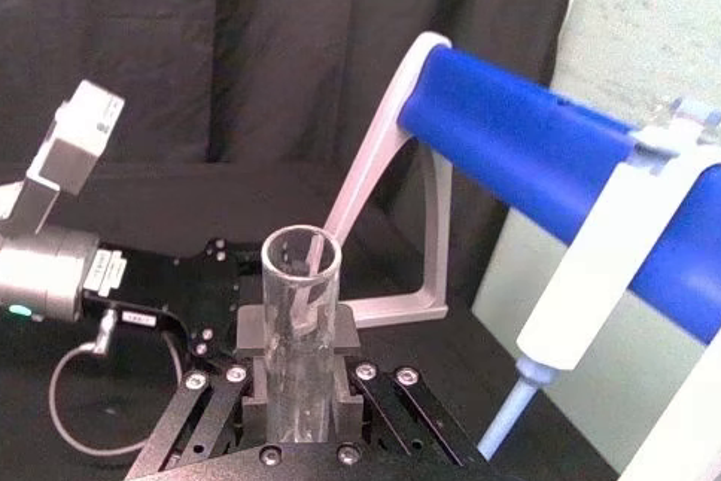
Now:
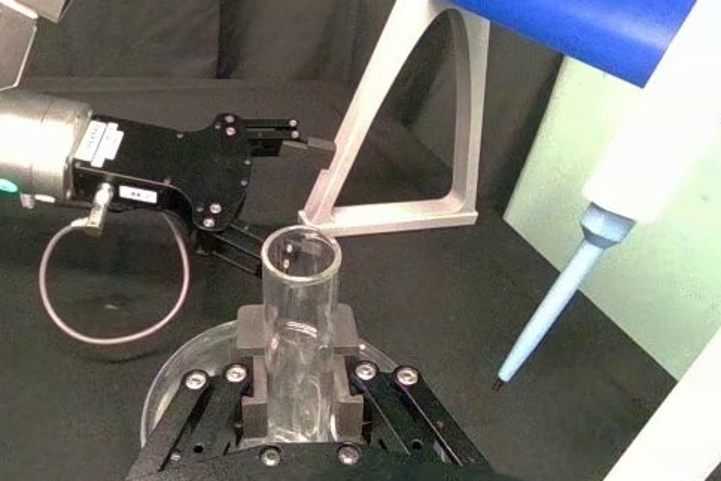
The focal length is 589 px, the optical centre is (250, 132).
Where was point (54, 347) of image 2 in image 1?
[58, 453]
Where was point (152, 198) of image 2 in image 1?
[151, 322]
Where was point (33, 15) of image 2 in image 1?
[56, 188]
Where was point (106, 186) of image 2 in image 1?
[111, 312]
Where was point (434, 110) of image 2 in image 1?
[412, 189]
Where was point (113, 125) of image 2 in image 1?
[118, 253]
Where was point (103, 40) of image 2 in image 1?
hidden
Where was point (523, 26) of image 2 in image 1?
[475, 171]
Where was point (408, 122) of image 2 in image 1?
[386, 205]
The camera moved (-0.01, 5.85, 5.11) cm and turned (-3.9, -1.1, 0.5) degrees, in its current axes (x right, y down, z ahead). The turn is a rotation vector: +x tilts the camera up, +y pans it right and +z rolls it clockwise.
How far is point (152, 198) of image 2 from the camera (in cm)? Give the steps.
In image 1: (151, 322)
Lens distortion: small
Corrected for the turn = (151, 322) rotated by (3.9, 1.1, -0.5) degrees = (166, 279)
Parallax in y = 279 - 198 = 81 px
Pixels from centre = 279 - 132 = 147 px
Depth = (focal length * move down - pixels from centre * move ahead) / parallax = (589 * 5.85 - 147 * 5.11) / 81 = (3445.65 - 751.17) / 81 = 2694.48 / 81 = 33.3 cm
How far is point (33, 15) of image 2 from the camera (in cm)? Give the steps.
In image 1: (56, 188)
Lens distortion: small
Corrected for the turn = (56, 188) rotated by (3.9, 1.1, -0.5) degrees = (70, 149)
Parallax in y = 149 - 15 = 134 px
Pixels from centre = 149 - 132 = 17 px
Depth = (focal length * move down - pixels from centre * move ahead) / parallax = (589 * 5.85 - 17 * 5.11) / 134 = (3445.65 - 86.87) / 134 = 3358.78 / 134 = 25.1 cm
